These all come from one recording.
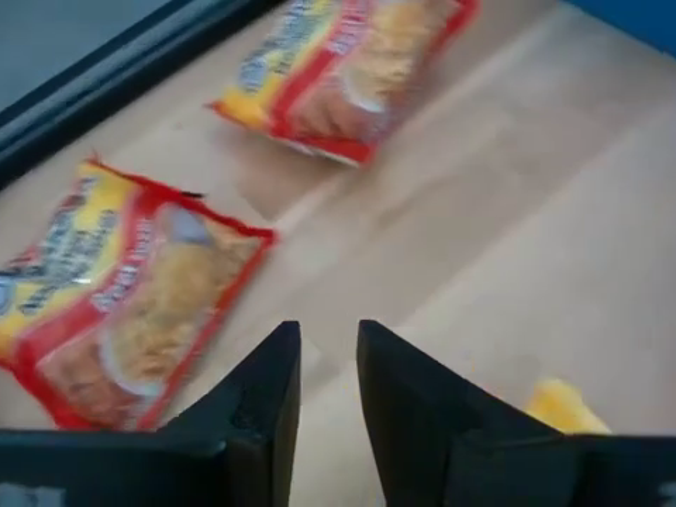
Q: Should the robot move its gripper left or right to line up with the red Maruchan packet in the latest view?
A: left
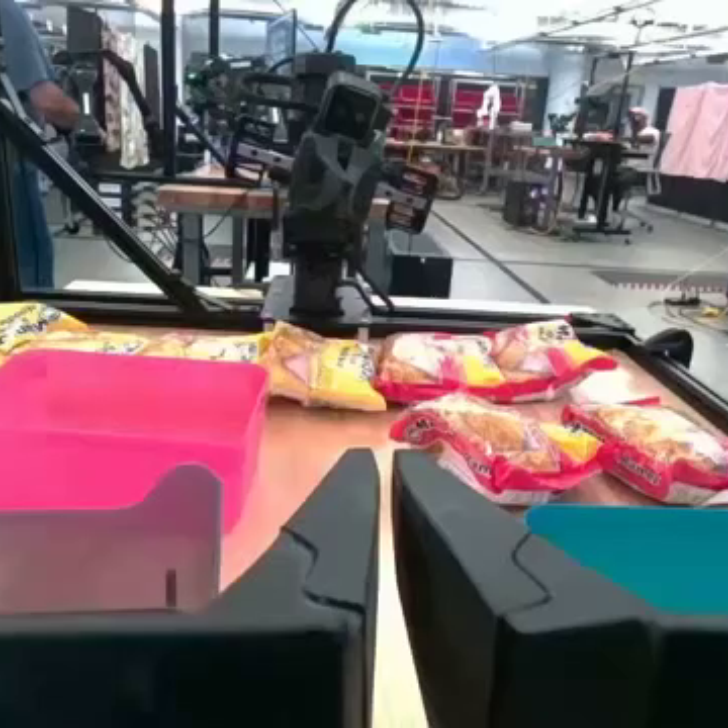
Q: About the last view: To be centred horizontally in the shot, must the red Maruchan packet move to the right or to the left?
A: left
